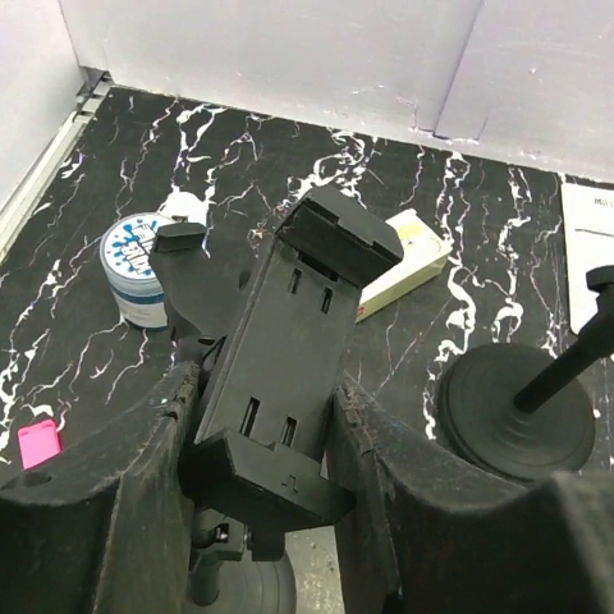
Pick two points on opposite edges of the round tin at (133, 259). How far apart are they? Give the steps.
Actual size ≈ 8.3 cm
Edges: (129, 322), (137, 214)
Size in the image = √((137 − 129)² + (322 − 214)²) = 108 px
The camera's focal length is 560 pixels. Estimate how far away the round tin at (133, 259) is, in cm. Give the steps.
Distance from the camera = focal length × actual size ÷ size in the image = 560 × 8.3 ÷ 108 = 43.0 cm
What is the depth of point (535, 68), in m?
0.487
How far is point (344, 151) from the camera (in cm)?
55.8
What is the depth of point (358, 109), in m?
0.568
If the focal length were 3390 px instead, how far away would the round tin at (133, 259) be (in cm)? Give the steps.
Distance from the camera = focal length × actual size ÷ size in the image = 3390 × 8.3 ÷ 108 = 260.5 cm
